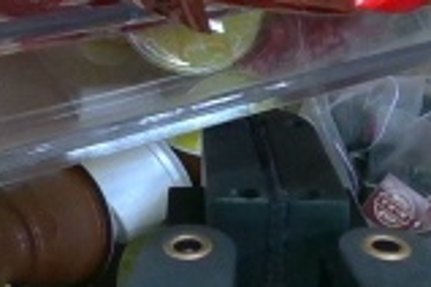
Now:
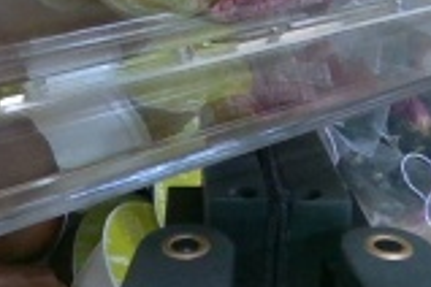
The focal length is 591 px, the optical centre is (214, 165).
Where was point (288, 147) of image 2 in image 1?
on the gripper
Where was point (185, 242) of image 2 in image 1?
on the gripper
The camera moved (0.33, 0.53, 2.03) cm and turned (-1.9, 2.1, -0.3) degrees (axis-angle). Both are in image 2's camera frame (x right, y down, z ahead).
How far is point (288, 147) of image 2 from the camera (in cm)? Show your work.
In image 1: it moves with the camera, so can't triangulate
Depth by eye ≈ 10.2 cm
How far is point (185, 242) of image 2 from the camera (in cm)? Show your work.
In image 1: it moves with the camera, so can't triangulate
Depth by eye ≈ 8.1 cm
